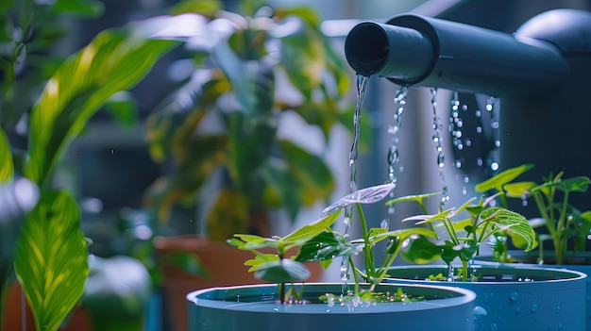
Judge whether the dark pipe near (454, 56) lies more than 70in away from the camera. Write 1 for yes and 0 for no.
Answer:
0
For this image, determine the depth of the young plant stem near (366, 244). Use inches.
Answer:
Approx. 29.7in
Which one is more distant from the lens: the wet leaf near (362, 197) or pixel (523, 142)?
Answer:
Pixel (523, 142)
In this picture, how far from the camera is pixel (590, 115) in inches?
Answer:
Approx. 39.8in
From this vantage point, how far off is pixel (567, 218) in inches?
Answer:
Approx. 38.9in
Could you estimate how far pixel (444, 4) is from the camera in inches?
Answer:
Approx. 43.8in
